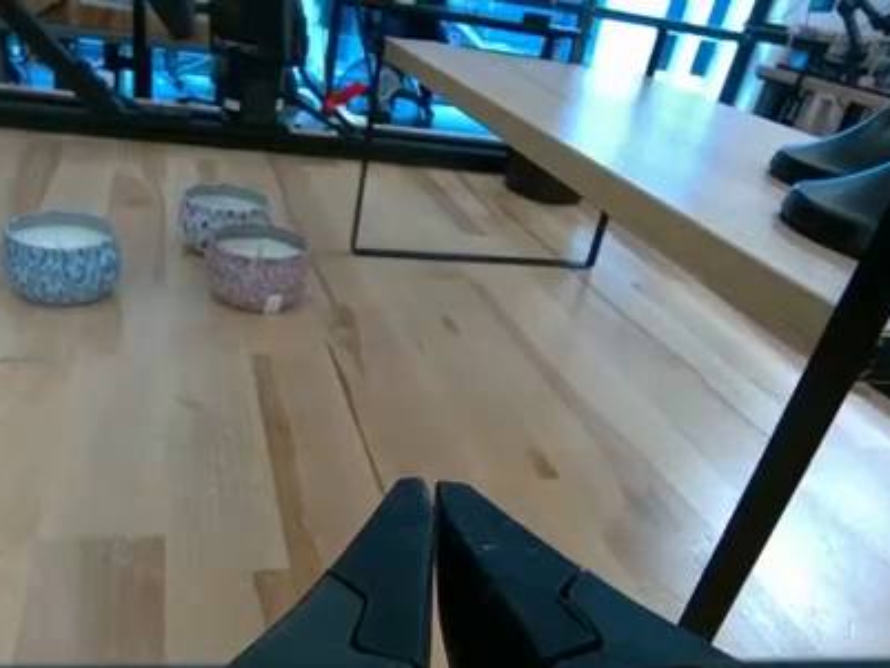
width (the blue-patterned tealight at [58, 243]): 6.0 centimetres
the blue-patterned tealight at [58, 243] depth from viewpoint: 38.3 centimetres
